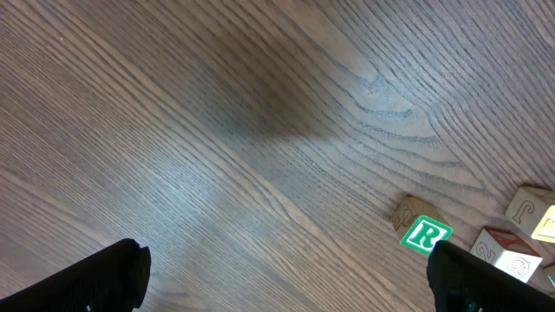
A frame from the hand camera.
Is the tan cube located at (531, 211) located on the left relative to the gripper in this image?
no
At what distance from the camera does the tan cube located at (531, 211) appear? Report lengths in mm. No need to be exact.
211mm
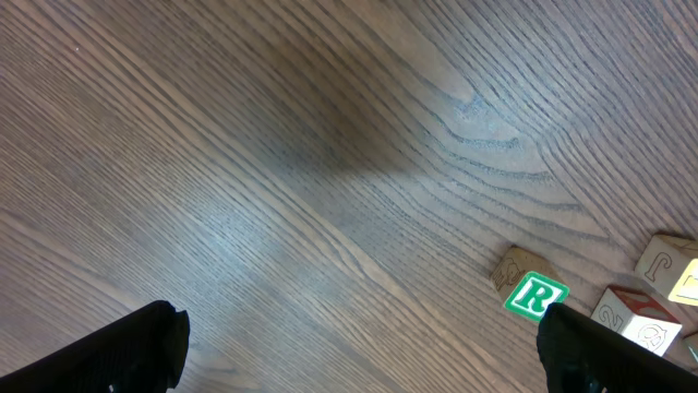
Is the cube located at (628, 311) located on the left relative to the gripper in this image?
no
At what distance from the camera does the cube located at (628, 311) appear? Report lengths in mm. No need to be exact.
222mm
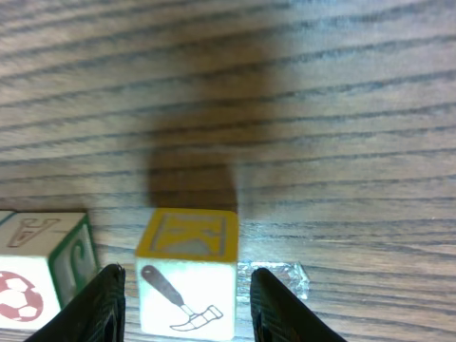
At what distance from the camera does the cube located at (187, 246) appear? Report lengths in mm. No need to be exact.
93mm
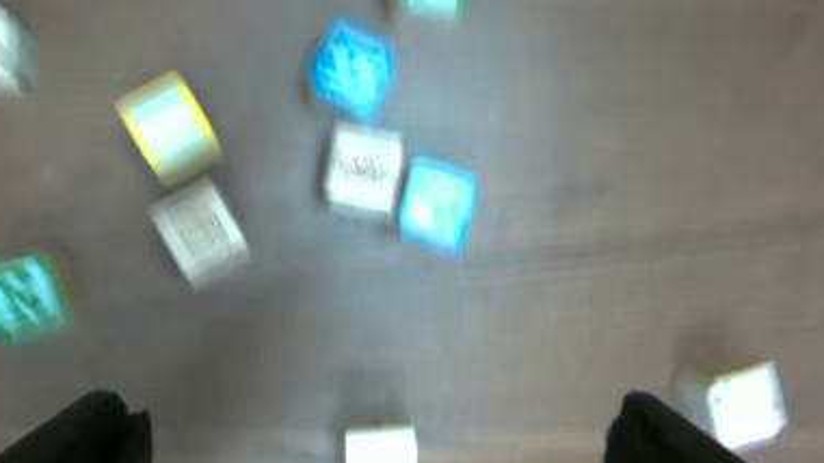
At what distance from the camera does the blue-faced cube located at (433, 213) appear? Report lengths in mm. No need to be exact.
307mm
